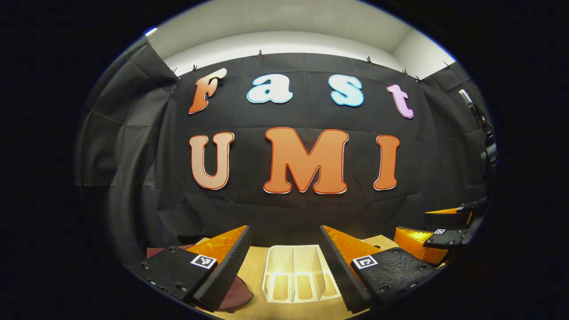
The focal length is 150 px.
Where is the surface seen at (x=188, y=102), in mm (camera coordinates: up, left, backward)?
(421, 597, -661)

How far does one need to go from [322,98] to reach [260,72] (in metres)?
0.406

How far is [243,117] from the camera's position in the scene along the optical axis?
0.647 m

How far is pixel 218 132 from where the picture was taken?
651 mm

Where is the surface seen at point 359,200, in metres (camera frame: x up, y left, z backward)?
(-0.216, -0.376, -0.616)

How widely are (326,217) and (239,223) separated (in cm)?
44.3

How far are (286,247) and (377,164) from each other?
0.608 meters

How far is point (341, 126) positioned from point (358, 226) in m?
0.594

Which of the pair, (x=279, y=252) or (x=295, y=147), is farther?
(x=295, y=147)

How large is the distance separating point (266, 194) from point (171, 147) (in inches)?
25.15

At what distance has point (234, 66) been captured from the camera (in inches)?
26.57

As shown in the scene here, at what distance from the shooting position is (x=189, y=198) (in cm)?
63.9

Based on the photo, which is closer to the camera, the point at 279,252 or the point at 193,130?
the point at 279,252

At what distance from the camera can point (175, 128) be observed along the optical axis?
0.651 metres

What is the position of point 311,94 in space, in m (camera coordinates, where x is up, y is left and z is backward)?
(0.390, -0.139, -0.639)

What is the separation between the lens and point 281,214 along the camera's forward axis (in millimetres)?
641

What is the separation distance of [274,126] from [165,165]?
68.2 cm

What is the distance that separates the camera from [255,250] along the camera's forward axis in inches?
24.87

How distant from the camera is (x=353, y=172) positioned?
0.611 meters

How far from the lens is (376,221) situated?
0.622 m

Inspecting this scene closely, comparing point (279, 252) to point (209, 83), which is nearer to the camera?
point (279, 252)
